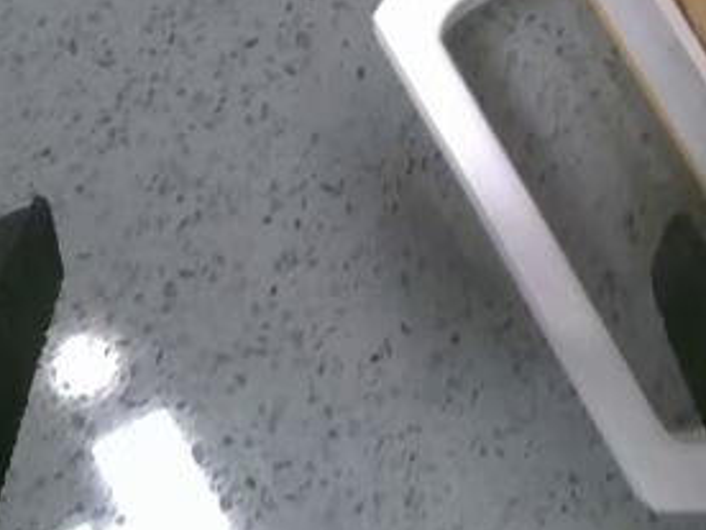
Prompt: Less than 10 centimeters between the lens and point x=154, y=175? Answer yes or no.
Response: No.

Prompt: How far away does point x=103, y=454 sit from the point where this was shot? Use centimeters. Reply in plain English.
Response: About 24 centimeters from the camera.

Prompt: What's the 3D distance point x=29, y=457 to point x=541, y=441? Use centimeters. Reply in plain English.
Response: 15 centimeters

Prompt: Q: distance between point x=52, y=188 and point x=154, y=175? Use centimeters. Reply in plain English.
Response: ~3 centimeters

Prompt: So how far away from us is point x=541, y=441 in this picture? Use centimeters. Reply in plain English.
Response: 24 centimeters.

